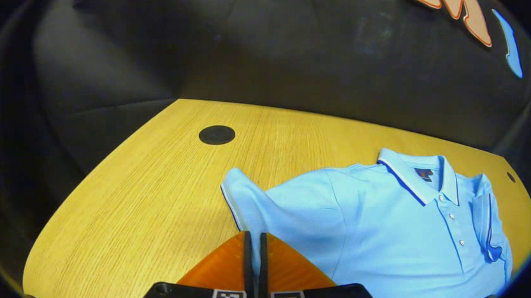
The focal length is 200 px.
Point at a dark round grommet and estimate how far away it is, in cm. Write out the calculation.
Position in the image: (217, 135)
Edges: (198, 135), (235, 135)
Size in the image = 235 - 198 = 37 px
Physical size ≈ 5.1 cm
Distance from the camera = focal length * physical size / size in the image = 200 * 5.1 / 37 = 27.6 cm
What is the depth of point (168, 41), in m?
0.269
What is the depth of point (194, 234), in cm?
14.8
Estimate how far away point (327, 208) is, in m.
0.186
